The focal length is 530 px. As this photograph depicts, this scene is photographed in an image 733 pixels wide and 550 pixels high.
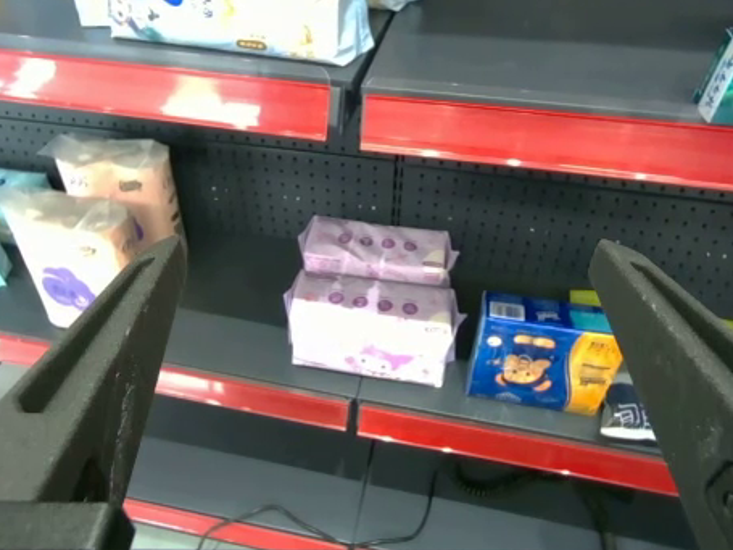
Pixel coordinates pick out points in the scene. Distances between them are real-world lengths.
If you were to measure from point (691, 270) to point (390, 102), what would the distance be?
0.61 m

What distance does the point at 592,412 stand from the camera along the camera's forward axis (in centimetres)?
65.6

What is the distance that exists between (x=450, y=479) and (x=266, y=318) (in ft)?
1.54

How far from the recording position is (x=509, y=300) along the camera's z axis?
61.5 centimetres

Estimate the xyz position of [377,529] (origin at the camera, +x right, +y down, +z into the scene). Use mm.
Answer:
(18, 425, 876)

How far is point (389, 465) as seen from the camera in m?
0.96

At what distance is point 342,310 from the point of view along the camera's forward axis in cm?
63.6

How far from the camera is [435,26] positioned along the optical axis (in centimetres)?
49.5

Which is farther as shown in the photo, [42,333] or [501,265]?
[501,265]

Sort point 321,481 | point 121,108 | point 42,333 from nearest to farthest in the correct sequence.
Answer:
1. point 121,108
2. point 42,333
3. point 321,481

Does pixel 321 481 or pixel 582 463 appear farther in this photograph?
pixel 321 481

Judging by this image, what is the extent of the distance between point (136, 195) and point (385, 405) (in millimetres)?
427

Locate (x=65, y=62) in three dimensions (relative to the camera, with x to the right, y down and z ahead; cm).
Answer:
(-24.3, -17.1, 41.6)

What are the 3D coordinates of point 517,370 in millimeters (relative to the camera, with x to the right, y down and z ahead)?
(179, 113, 630)

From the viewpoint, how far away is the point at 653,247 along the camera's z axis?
76.8cm

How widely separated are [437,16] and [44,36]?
34.9cm

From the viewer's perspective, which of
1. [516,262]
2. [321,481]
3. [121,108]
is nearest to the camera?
[121,108]

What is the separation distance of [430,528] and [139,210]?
0.69 metres

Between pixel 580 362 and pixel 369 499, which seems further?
pixel 369 499

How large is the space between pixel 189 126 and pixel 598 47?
0.57 m

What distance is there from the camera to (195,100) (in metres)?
0.41

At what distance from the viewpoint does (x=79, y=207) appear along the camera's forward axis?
62.2 cm

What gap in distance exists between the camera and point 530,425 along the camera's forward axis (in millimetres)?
646
